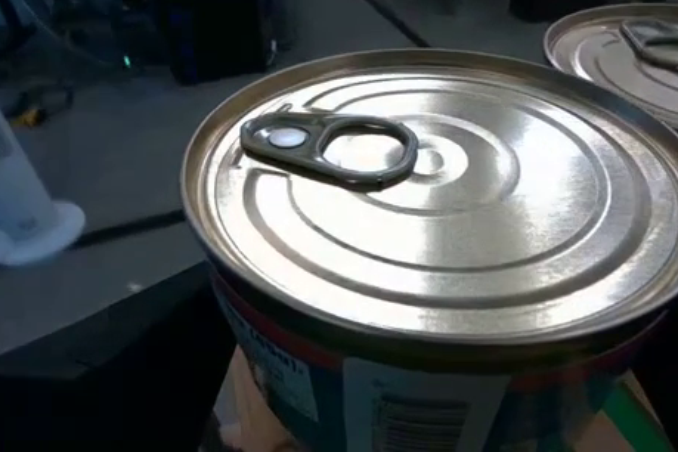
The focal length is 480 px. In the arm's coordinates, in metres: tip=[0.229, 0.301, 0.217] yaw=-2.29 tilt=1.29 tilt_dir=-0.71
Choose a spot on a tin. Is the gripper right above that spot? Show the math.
Tin: at (452, 213)
Going straight down, the gripper lands at: (430, 273)
Offset right in the picture ≈ 0.002 m
Offset up in the picture ≈ -0.014 m (as if seen from straight overhead; perspective puts the point's pixel above the landing spot)
Picture right, in the arm's axes = (cos(yaw), sin(yaw)) = (cos(-2.29), sin(-2.29)) = (-0.659, -0.752)
Picture up, in the arm's axes = (-sin(yaw), cos(yaw)) = (0.752, -0.659)
Move = offset right × picture right + offset up × picture up = 0.002 × (-0.659, -0.752) + (-0.014) × (0.752, -0.659) = (-0.012, 0.008) m
Target = tip + move = (0.229, 0.301) + (-0.012, 0.008) = (0.217, 0.309) m
Length of the move = √((-0.012)² + 0.008²) = 0.014 m
Lined up (within 0.02 m)? 0.014 < 0.02, so yes
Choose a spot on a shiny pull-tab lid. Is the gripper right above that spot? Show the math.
Shiny pull-tab lid: at (285, 136)
Going straight down, the gripper lands at: (430, 273)
Offset right in the picture ≈ -0.030 m
Offset up in the picture ≈ 0.003 m
Picture right, in the arm's axes = (cos(yaw), sin(yaw)) = (cos(-2.29), sin(-2.29)) = (-0.659, -0.752)
Picture up, in the arm's axes = (-sin(yaw), cos(yaw)) = (0.752, -0.659)
Move = offset right × picture right + offset up × picture up = -0.030 × (-0.659, -0.752) + 0.003 × (0.752, -0.659) = (0.022, 0.021) m
Target = tip + move = (0.229, 0.301) + (0.022, 0.021) = (0.251, 0.322) m
Length of the move = √(0.022² + 0.021²) = 0.030 m
Lined up (within 0.02 m)? 0.030 ≥ 0.02, so no
